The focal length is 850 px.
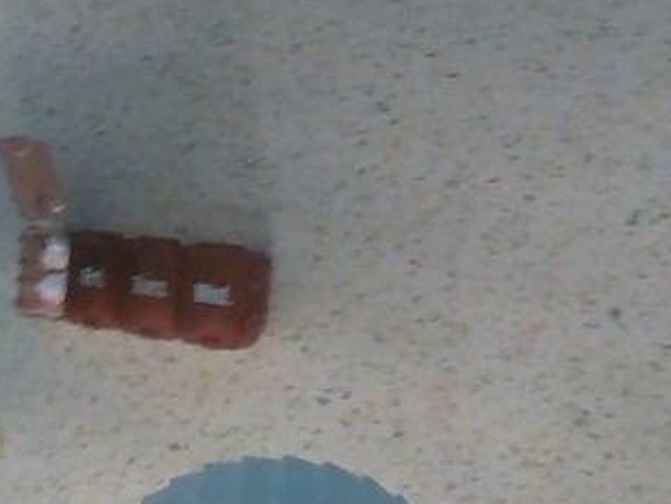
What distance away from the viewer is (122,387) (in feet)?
1.19

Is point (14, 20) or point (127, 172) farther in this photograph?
point (14, 20)

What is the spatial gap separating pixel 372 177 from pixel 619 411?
12.0 centimetres

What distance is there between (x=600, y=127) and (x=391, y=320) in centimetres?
9.8

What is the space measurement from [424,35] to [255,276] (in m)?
0.11

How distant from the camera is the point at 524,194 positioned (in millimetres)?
303

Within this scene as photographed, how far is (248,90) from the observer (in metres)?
0.35

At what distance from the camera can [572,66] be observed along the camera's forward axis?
0.983 ft

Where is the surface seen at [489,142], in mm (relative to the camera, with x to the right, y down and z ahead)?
(54, -39, 309)

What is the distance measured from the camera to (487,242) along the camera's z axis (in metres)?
0.31

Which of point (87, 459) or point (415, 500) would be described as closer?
point (415, 500)

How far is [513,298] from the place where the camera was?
0.992 feet

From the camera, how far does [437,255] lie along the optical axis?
31.3 cm

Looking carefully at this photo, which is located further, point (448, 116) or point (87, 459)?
point (87, 459)

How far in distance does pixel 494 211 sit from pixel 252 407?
12.1 cm

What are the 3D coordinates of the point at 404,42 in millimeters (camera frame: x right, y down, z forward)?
(25, -78, 323)

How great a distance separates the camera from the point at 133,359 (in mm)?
361
